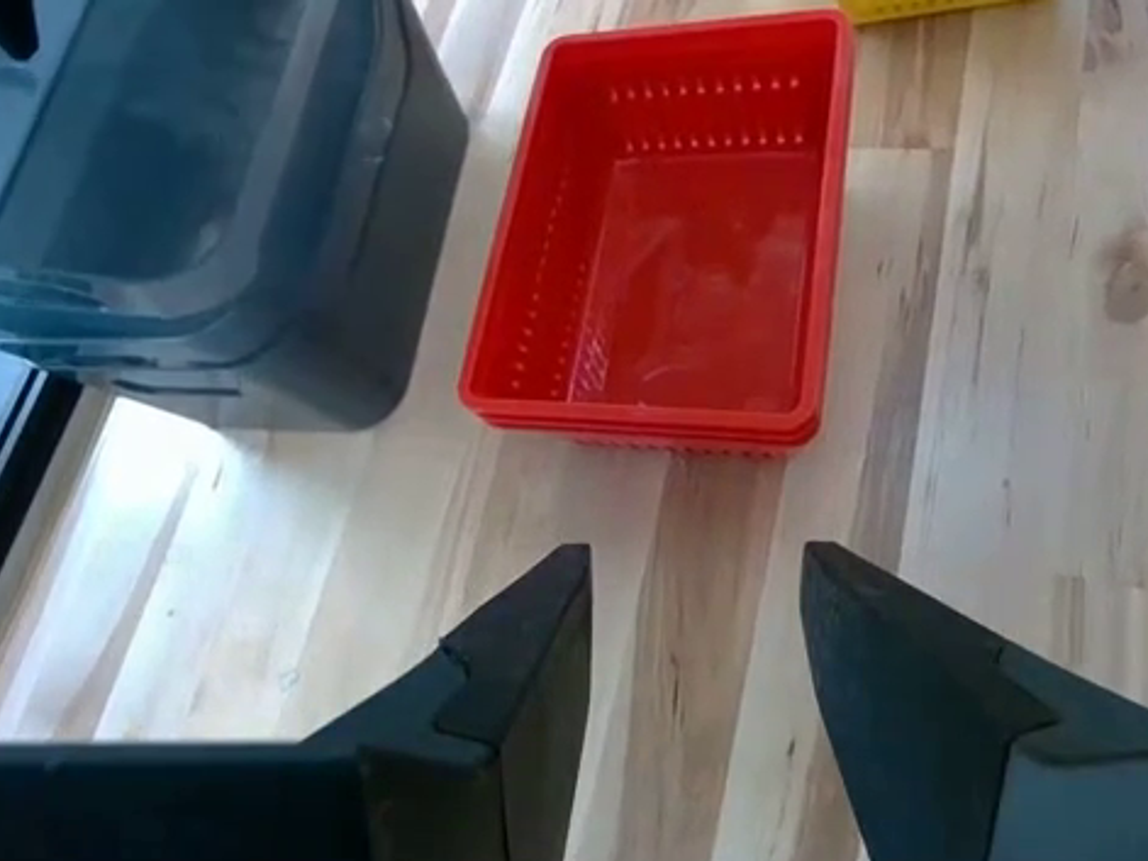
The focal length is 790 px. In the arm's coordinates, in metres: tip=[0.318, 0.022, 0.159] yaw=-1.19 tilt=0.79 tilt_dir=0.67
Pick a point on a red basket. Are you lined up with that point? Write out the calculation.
Red basket: at (659, 289)
Going straight down, the gripper lands at: (810, 698)
Error right in the image ≈ -0.047 m
Error up in the image ≈ 0.161 m
Image right, in the arm's axes = (cos(yaw), sin(yaw)) = (cos(-1.19), sin(-1.19)) = (0.372, -0.928)
Image up, in the arm's axes = (-sin(yaw), cos(yaw)) = (0.928, 0.372)
Move = error right × image right + error up × image up = -0.047 × (0.372, -0.928) + 0.161 × (0.928, 0.372) = (0.132, 0.104) m
New position = tip + move = (0.318, 0.022) + (0.132, 0.104) = (0.450, 0.126) m
Length of the move = √(0.132² + 0.104²) = 0.168 m
Lined up (within 0.02 m)? 0.168 ≥ 0.02, so no
